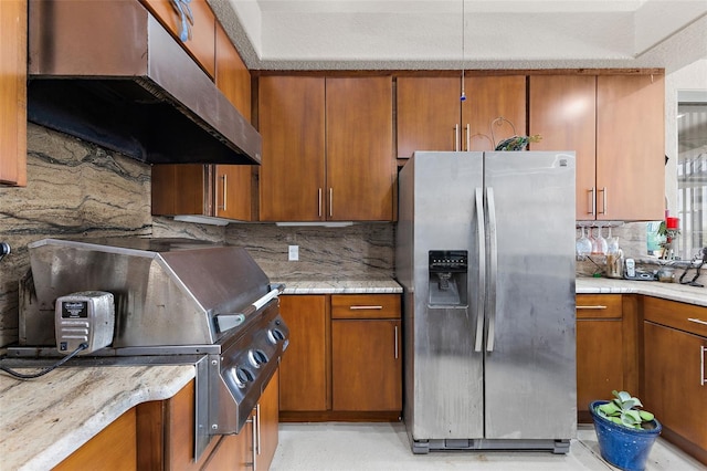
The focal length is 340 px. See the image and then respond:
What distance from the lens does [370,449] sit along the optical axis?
203cm

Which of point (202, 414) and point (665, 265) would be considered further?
point (665, 265)

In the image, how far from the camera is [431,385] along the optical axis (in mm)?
1952

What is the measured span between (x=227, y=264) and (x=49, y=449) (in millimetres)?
815

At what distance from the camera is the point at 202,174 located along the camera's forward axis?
185 cm

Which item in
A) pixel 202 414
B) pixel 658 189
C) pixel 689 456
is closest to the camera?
pixel 202 414

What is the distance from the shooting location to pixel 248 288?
4.43 feet

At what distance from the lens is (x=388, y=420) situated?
232 centimetres

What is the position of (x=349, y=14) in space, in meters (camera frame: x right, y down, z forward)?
(-0.03, -1.53, 2.33)

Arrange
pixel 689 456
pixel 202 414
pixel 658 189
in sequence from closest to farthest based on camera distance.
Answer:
1. pixel 202 414
2. pixel 689 456
3. pixel 658 189

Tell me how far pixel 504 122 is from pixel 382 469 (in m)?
2.39

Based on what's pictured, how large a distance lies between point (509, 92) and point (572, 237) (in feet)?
3.89

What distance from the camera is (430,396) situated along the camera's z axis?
6.40 feet

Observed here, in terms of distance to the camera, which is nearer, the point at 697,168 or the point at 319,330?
the point at 319,330

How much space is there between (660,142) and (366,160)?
6.96 feet

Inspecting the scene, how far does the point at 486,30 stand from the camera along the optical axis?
236cm

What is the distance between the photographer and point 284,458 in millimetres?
1948

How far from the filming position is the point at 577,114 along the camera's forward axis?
2.45 meters

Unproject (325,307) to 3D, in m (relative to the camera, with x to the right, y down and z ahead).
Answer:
(-0.19, 0.49, 2.27)

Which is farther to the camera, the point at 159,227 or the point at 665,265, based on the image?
the point at 665,265

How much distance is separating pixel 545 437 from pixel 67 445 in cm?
225

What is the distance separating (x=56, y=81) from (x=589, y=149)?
298 cm

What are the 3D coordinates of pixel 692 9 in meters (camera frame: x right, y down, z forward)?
(1.99, -1.33, 1.98)
